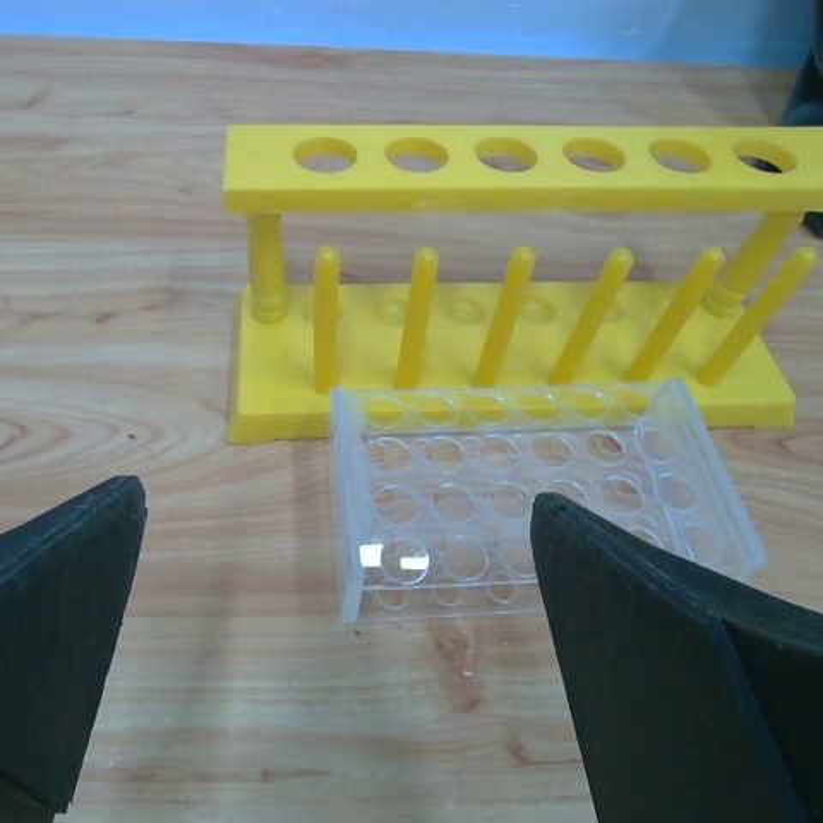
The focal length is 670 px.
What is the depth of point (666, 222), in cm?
36.3
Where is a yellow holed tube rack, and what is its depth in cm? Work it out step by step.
Location: (323, 335)
Edges: (251, 283), (798, 283)
Apparent size = 798 - 251 = 547 px
True size ≈ 19.8 cm
Depth = focal length · true size / apparent size = 670 · 19.8 / 547 = 24.3 cm
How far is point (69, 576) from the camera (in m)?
0.111
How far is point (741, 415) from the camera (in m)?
0.276
